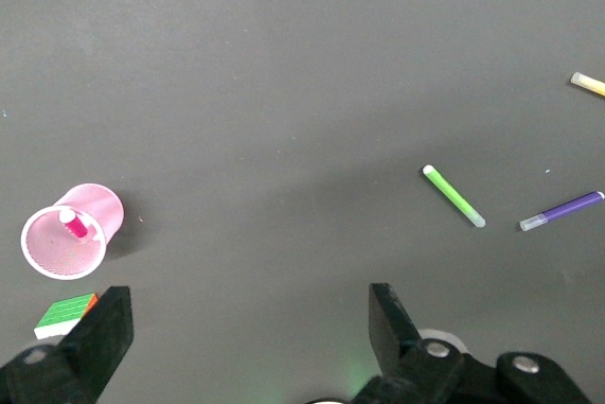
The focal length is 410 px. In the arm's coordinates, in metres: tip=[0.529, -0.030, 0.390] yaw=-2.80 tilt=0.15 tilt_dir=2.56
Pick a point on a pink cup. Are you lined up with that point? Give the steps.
Pink cup: pixel (95, 208)
Where the gripper would land: (243, 143)
Error right in the picture ≈ -0.177 m
Error up in the picture ≈ -0.062 m
Picture right, in the arm's axes = (cos(yaw), sin(yaw)) = (cos(-2.80), sin(-2.80)) = (-0.942, -0.335)
Picture up, in the arm's axes = (-sin(yaw), cos(yaw)) = (0.335, -0.942)
Move = error right * picture right + error up * picture up = -0.177 * (-0.942, -0.335) + (-0.062) * (0.335, -0.942) = (0.146, 0.118) m
New position = tip + move = (0.529, -0.030) + (0.146, 0.118) = (0.675, 0.088) m
Length of the move = sqrt(0.146^2 + 0.118^2) = 0.188 m
Lined up (within 0.02 m)? 0.188 >= 0.02, so no
